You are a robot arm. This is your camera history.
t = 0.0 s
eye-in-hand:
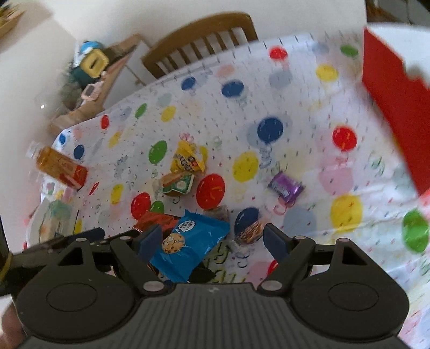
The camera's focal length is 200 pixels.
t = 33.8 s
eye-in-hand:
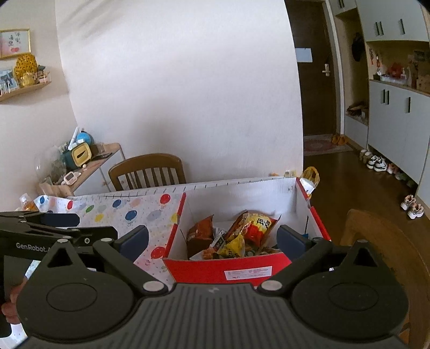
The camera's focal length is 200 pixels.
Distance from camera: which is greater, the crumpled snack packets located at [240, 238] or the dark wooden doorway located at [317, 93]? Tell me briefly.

The dark wooden doorway is further away.

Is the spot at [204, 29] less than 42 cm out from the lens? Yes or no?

No.

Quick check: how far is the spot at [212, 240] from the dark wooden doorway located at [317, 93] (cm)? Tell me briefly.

~284.9 cm

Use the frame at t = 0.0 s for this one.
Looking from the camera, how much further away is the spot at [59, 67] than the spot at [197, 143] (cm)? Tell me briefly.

Looks like 36.6 cm.

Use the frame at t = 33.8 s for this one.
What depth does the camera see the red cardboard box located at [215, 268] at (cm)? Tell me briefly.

Its depth is about 30.2 cm.

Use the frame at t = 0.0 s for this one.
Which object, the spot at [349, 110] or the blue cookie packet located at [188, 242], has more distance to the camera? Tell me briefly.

It's the spot at [349, 110].

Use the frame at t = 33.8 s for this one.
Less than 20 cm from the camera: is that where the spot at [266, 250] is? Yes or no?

No.

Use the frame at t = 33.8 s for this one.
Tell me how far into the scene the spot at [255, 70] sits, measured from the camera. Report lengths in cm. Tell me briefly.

105.0 cm.

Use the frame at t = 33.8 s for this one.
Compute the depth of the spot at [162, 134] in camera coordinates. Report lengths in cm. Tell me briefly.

129.9 cm or so.

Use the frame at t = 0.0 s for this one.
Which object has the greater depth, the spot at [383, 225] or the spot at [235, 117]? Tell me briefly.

That's the spot at [235, 117].

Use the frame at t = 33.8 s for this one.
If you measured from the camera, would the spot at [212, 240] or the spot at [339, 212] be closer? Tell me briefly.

Closer: the spot at [212, 240]

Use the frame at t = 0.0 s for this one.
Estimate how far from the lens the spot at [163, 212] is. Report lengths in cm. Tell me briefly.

Looks like 29.3 cm.

